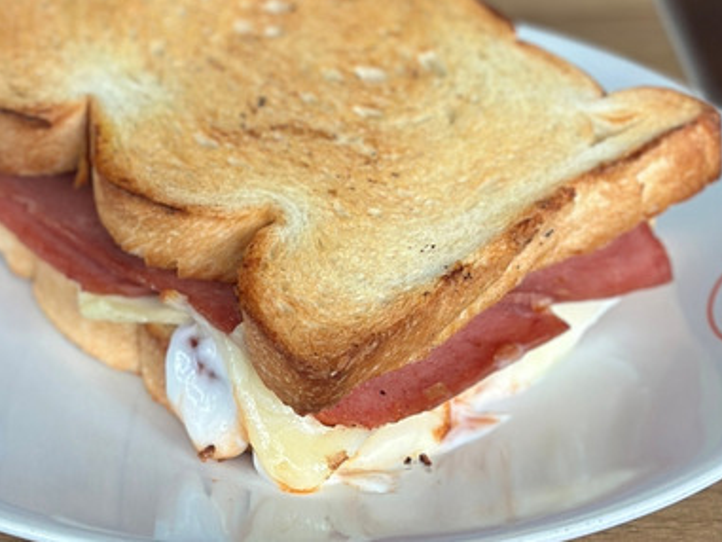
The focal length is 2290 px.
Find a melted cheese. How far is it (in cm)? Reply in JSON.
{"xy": [296, 436], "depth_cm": 34.9}
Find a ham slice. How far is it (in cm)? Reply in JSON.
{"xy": [370, 402], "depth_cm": 34.9}
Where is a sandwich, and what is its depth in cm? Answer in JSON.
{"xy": [288, 177], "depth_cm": 38.3}
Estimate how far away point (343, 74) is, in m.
0.410
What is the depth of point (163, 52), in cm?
41.4
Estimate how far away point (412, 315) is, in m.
0.351
